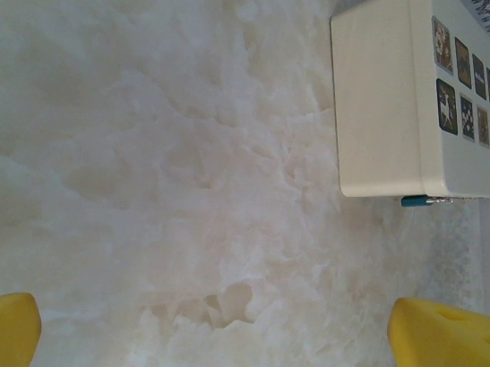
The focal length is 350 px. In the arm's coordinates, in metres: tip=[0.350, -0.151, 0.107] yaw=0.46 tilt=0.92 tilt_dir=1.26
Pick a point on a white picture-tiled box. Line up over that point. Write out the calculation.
White picture-tiled box: pixel (408, 133)
Where the gripper would land: (77, 282)
Offset right in the picture ≈ 0.221 m
Offset up in the picture ≈ 0.101 m
Picture right, in the arm's axes = (cos(yaw), sin(yaw)) = (cos(0.46), sin(0.46)) = (0.896, 0.444)
Picture up, in the arm's axes = (-sin(yaw), cos(yaw)) = (-0.444, 0.896)
Move = offset right × picture right + offset up × picture up = 0.221 × (0.896, 0.444) + 0.101 × (-0.444, 0.896) = (0.153, 0.189) m
Target = tip + move = (0.350, -0.151) + (0.153, 0.189) = (0.503, 0.038) m
Distance to move = √(0.153² + 0.189²) = 0.243 m
Lined up before moving (within 0.02 m)? 0.243 ≥ 0.02, so no
